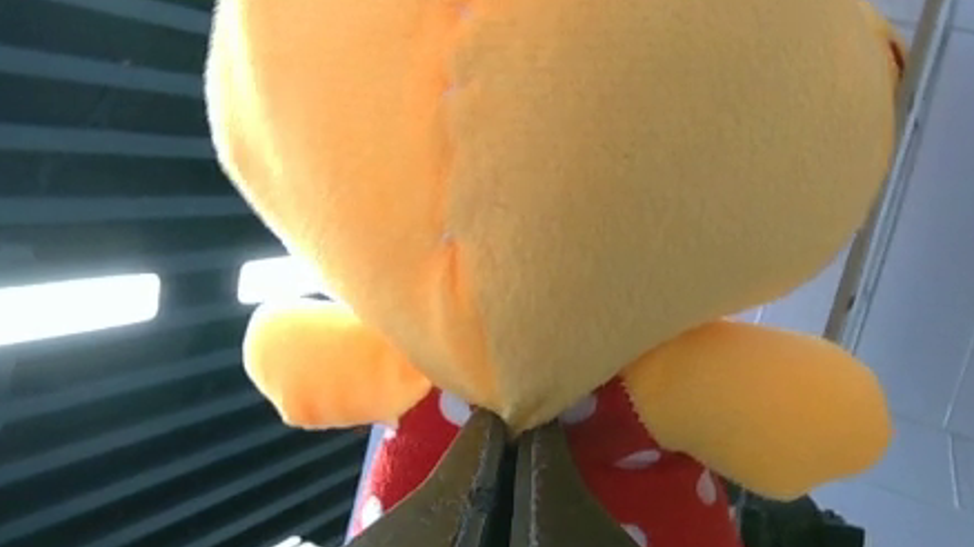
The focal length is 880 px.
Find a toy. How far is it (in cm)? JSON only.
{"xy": [554, 67], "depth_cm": 11.1}
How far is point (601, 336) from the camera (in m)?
0.126
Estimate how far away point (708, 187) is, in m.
0.118
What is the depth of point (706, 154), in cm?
11.7
